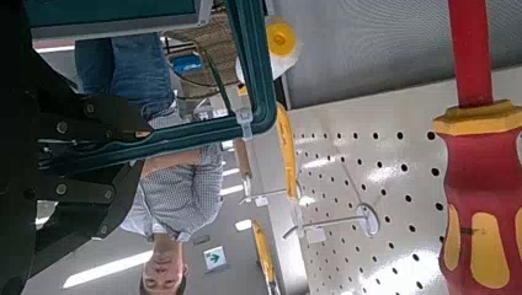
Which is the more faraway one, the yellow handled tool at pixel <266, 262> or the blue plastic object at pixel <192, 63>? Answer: blue plastic object
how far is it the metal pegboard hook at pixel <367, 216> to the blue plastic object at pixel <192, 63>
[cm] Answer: 211.1
